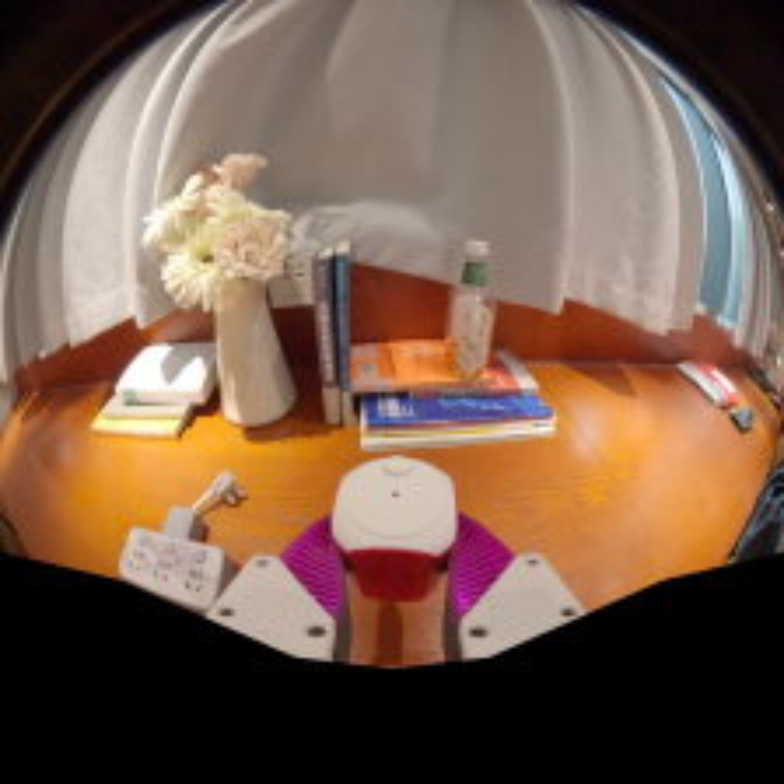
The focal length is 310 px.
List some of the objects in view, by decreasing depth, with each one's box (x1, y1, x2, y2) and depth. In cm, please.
orange book: [350, 340, 490, 392], 48.5 cm
white power strip: [270, 252, 315, 308], 45.2 cm
blue book: [364, 392, 556, 427], 43.6 cm
white vase: [214, 280, 298, 427], 40.9 cm
clear glass bottle: [444, 238, 497, 378], 40.9 cm
blue book: [332, 242, 357, 427], 31.3 cm
flower bouquet: [144, 154, 298, 427], 25.6 cm

